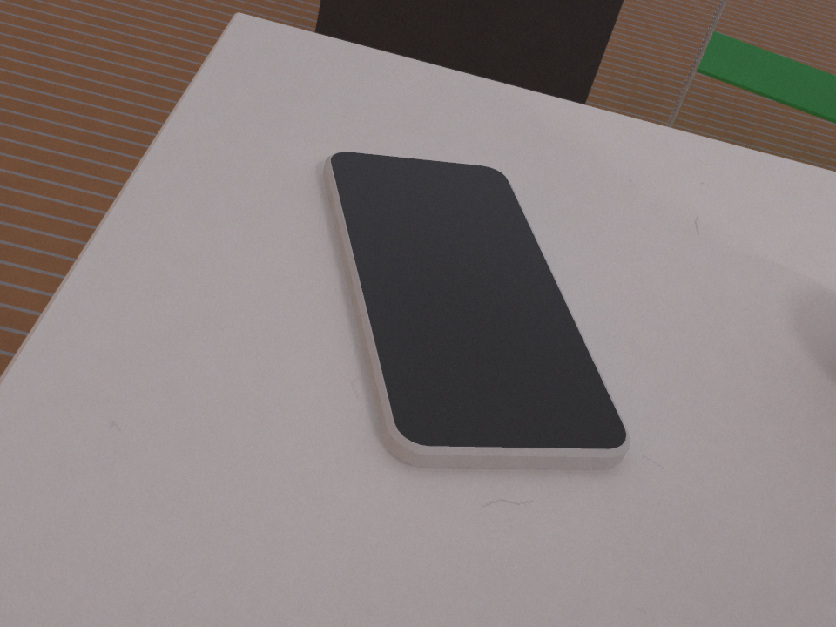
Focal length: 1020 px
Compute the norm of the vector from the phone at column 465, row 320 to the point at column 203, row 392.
9.1 centimetres.
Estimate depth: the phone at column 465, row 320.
33.8 centimetres.
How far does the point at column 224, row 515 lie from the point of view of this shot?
26.4 centimetres.
